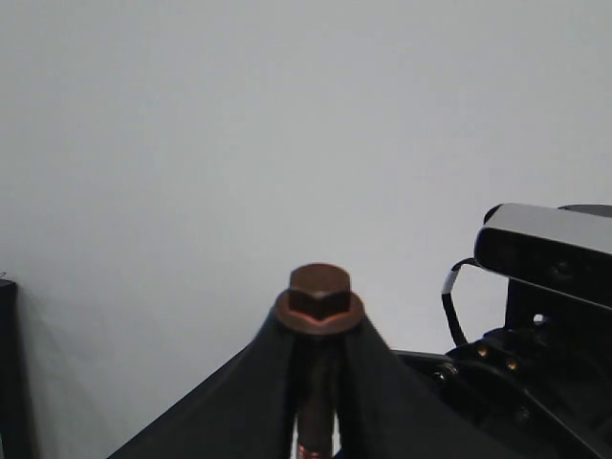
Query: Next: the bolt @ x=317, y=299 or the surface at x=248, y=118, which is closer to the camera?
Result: The bolt @ x=317, y=299.
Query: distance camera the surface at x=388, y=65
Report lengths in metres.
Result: 0.60 metres.
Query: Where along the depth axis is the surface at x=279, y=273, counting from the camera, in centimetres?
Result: 78 centimetres.
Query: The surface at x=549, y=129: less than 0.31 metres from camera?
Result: No.
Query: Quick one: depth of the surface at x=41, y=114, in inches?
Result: 36 inches.
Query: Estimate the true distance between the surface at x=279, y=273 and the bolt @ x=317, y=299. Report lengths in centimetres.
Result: 69 centimetres.
